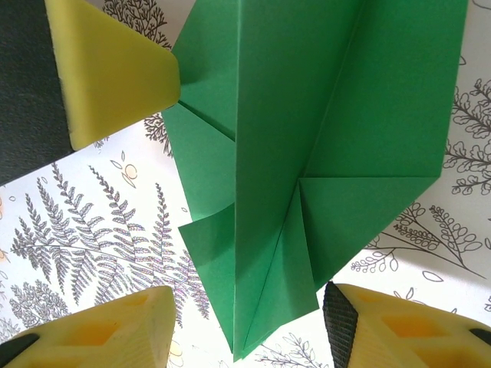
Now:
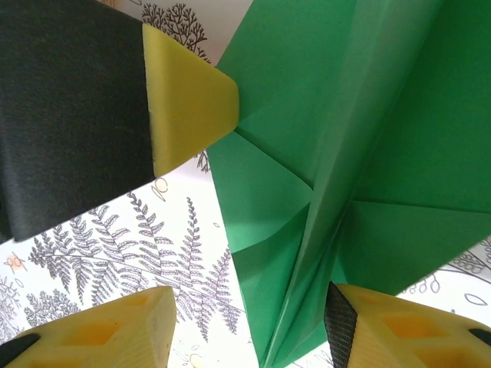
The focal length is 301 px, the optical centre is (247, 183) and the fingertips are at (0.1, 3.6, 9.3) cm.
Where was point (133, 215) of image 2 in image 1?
[107, 203]
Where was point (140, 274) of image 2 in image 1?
[115, 261]
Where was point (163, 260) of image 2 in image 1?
[136, 247]
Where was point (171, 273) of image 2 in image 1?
[144, 259]
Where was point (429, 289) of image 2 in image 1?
[388, 267]
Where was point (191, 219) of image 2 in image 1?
[160, 205]
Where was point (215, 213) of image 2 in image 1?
[183, 198]
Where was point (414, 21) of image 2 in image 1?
out of view
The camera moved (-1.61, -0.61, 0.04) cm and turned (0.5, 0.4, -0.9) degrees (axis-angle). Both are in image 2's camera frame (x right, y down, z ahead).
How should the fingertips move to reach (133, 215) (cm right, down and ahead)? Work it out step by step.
In image 1: (107, 203)
Lens distortion: small
With the camera's turn undone = (107, 203) rotated by (-0.5, -0.4, 0.9) degrees = (104, 203)
Parallax in x = 104 - 133 = -29 px
Pixels from centre = 104 - 247 = -143 px
Depth = (focal length · move right - pixels from centre · move ahead) / parallax = (301 · (-1.61) - (-143) · 0.04) / (-29) = (-484.61 - (-5.72)) / (-29) = -478.89 / (-29) = 16.5 cm
Right of the camera = (x - centre x) · depth / focal length = (133 - 247) · 16.5 / 301 = -6.2 cm
Down from the camera = (y - centre y) · depth / focal length = (215 - 183) · 16.5 / 301 = 1.8 cm
From the fingertips = (right, down, depth) - fingertips = (-6.2, 1.8, 16.5) - (0.1, 3.6, 9.3) = (-6.3, -1.8, 7.2) cm
If I closed now, would that point be between the fingertips? no
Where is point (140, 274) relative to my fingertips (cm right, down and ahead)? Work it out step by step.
In image 1: (115, 261)
Lens distortion: small
With the camera's turn undone = (115, 261) rotated by (-0.5, -0.4, 0.9) degrees = (111, 262)
Parallax in x = 111 - 140 = -29 px
Pixels from centre = 111 - 247 = -136 px
Depth = (focal length · move right - pixels from centre · move ahead) / parallax = (301 · (-1.61) - (-136) · 0.04) / (-29) = (-484.61 - (-5.44)) / (-29) = -479.17 / (-29) = 16.5 cm
Right of the camera = (x - centre x) · depth / focal length = (140 - 247) · 16.5 / 301 = -5.9 cm
Down from the camera = (y - centre y) · depth / focal length = (274 - 183) · 16.5 / 301 = 5.0 cm
From the fingertips = (right, down, depth) - fingertips = (-5.9, 5.0, 16.5) - (0.1, 3.6, 9.3) = (-6.0, 1.4, 7.2) cm
If I closed now, would that point be between the fingertips? no
